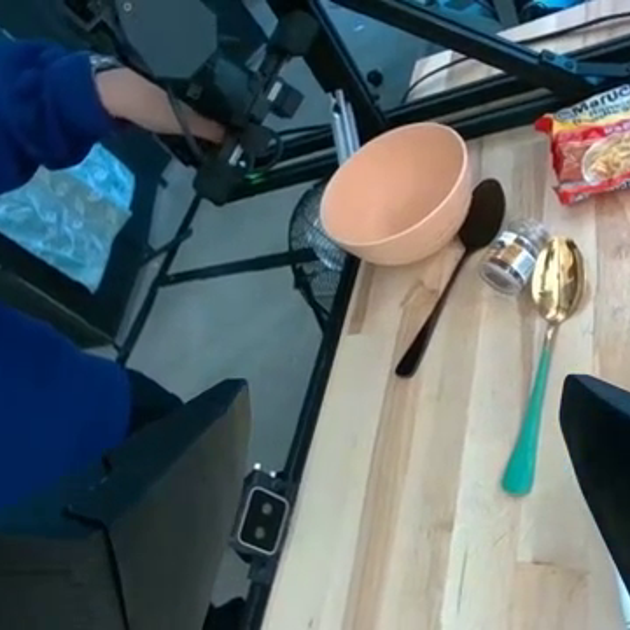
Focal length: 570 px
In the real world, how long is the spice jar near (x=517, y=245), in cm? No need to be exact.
6 cm
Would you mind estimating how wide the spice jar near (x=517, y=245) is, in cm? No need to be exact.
4 cm
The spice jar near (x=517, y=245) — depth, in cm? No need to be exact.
45 cm
